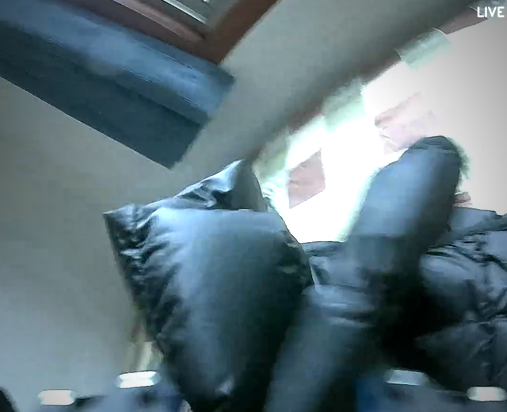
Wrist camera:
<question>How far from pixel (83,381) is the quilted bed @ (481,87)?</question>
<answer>about 1306 millimetres</answer>
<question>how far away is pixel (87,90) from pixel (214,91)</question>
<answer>about 328 millimetres</answer>
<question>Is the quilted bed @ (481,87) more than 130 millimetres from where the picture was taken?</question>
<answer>yes</answer>
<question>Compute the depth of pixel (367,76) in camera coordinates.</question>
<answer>about 517 millimetres</answer>
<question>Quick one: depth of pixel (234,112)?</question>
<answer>about 757 millimetres</answer>
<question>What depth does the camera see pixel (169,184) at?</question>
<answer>about 996 millimetres</answer>
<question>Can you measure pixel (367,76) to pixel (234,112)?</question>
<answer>about 362 millimetres</answer>
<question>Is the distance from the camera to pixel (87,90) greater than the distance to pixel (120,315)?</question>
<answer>no</answer>
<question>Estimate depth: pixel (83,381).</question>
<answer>about 786 millimetres</answer>
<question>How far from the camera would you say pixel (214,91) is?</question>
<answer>about 685 millimetres</answer>
